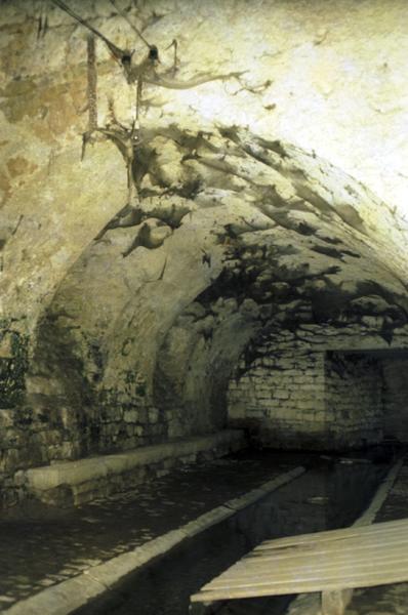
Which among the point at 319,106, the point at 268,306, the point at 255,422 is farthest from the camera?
the point at 255,422

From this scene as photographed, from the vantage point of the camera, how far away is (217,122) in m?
3.88

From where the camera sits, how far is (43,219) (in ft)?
15.3

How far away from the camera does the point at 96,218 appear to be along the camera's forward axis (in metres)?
4.95

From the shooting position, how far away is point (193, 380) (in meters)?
8.91

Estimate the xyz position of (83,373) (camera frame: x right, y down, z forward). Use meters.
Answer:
(-1.24, 0.68, 6.24)

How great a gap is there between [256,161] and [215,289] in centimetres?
343

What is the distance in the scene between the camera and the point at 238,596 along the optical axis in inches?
128

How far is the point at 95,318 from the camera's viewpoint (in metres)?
6.25

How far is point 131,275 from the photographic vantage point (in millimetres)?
6199

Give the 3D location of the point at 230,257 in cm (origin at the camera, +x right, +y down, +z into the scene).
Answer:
(30, -57, 695)

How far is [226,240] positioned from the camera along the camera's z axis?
21.1ft

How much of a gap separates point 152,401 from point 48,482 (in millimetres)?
2475

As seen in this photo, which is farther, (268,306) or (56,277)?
(268,306)

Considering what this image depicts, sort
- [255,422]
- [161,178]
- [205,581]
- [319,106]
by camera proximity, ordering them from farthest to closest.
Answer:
[255,422]
[161,178]
[205,581]
[319,106]

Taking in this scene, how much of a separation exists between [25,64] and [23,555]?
3150 mm

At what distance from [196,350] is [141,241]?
312 centimetres

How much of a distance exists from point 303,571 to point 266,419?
7444mm

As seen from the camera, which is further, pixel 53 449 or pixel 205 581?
pixel 53 449

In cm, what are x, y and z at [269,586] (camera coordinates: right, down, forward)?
(35, 148, 323)

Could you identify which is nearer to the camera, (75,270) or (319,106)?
(319,106)

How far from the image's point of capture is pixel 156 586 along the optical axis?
3818mm

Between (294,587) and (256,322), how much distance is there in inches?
261
